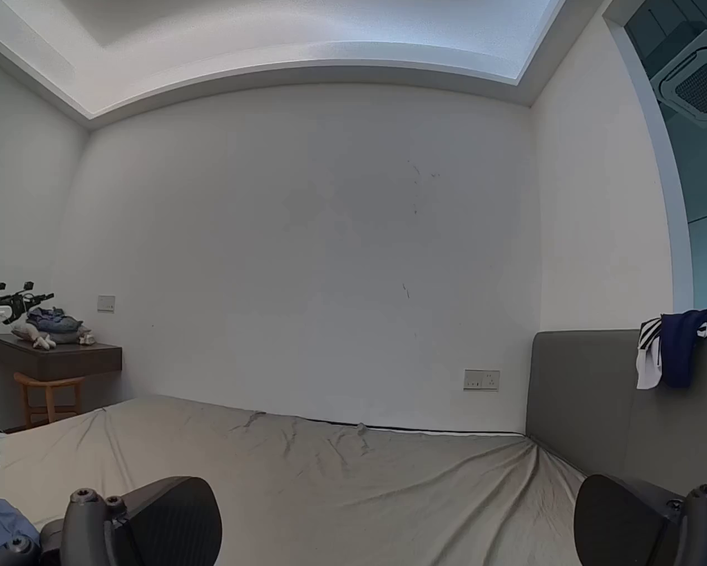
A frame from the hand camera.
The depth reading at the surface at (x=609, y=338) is 74 cm.
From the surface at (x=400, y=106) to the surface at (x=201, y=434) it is 186 cm.
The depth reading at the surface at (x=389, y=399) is 138 cm.
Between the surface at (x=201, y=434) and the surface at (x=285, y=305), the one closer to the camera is the surface at (x=201, y=434).
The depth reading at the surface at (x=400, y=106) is 161 cm.
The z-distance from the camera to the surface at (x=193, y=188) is 165 cm.
